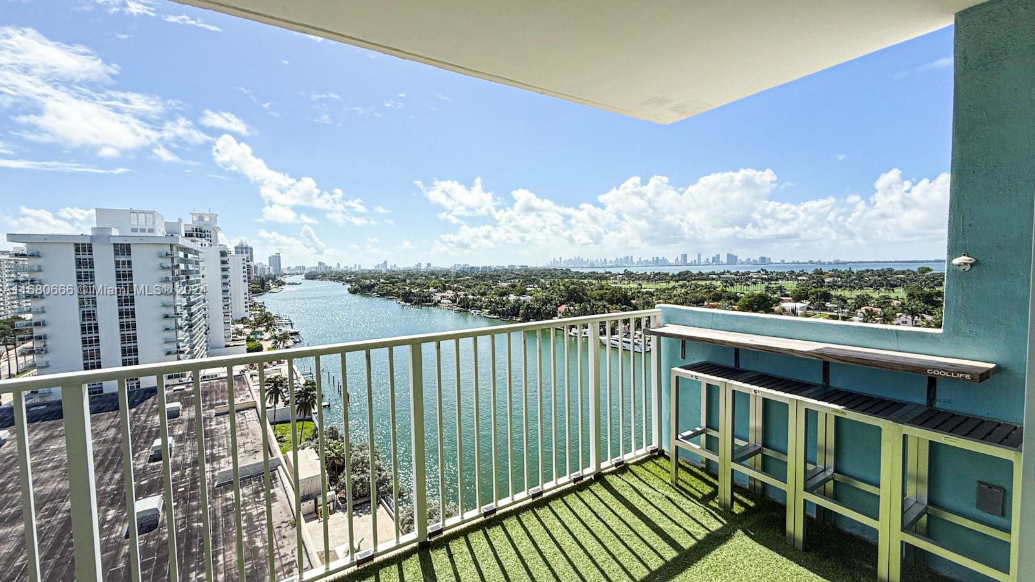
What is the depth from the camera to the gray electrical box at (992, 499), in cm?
168.2
